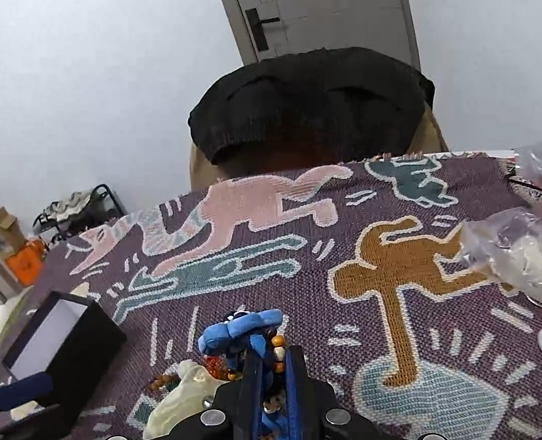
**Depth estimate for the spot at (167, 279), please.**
Depth: 0.348m.

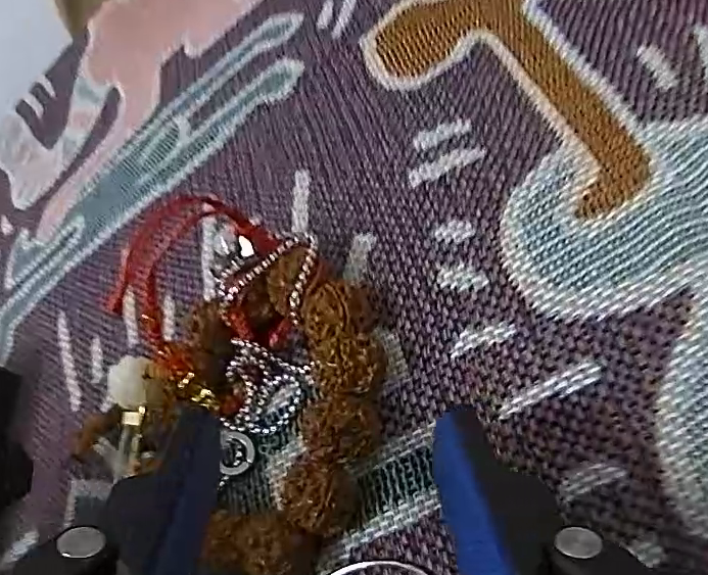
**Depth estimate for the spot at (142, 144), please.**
Depth: 0.300m.

